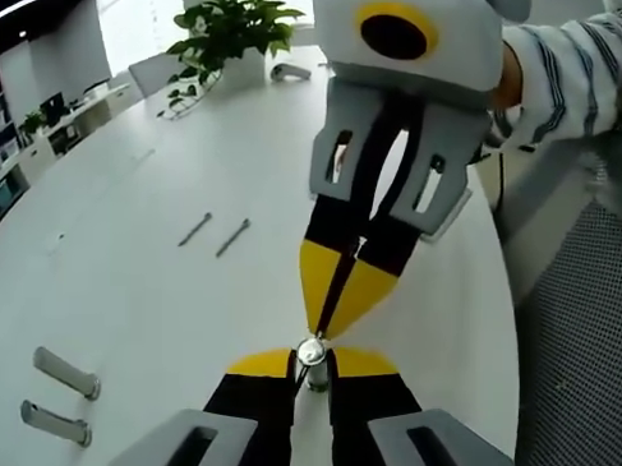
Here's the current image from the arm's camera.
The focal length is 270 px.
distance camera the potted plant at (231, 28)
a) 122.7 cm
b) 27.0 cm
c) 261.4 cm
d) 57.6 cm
d)
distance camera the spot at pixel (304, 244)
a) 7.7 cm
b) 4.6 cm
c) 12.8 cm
c)
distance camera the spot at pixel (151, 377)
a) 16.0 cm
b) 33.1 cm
a)
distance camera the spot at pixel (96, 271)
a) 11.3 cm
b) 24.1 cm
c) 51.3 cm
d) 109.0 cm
b)
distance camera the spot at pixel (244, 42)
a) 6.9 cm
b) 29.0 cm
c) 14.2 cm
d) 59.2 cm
d)
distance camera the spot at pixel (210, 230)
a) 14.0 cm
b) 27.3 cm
b)
